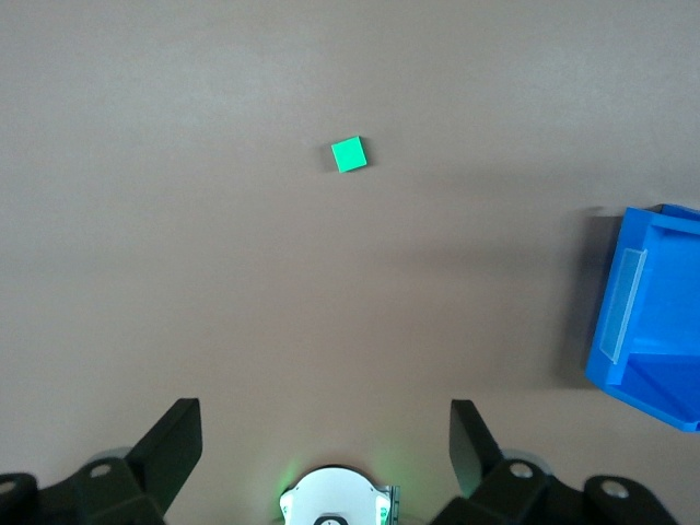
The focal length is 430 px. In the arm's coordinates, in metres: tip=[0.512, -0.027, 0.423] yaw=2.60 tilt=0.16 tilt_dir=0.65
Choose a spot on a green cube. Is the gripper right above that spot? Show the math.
Green cube: at (350, 154)
Where the gripper would land: (363, 239)
Offset right in the picture ≈ -0.013 m
Offset up in the picture ≈ 0.111 m
Picture right, in the arm's axes = (cos(yaw), sin(yaw)) = (cos(2.60), sin(2.60)) = (-0.857, 0.516)
Picture up, in the arm's axes = (-sin(yaw), cos(yaw)) = (-0.516, -0.857)
Move = offset right × picture right + offset up × picture up = -0.013 × (-0.857, 0.516) + 0.111 × (-0.516, -0.857) = (-0.046, -0.102) m
Goal = tip + move = (0.512, -0.027) + (-0.046, -0.102) = (0.466, -0.129) m
Length of the move = √((-0.046)² + (-0.102)²) = 0.112 m
Lined up (within 0.02 m)? 0.112 ≥ 0.02, so no
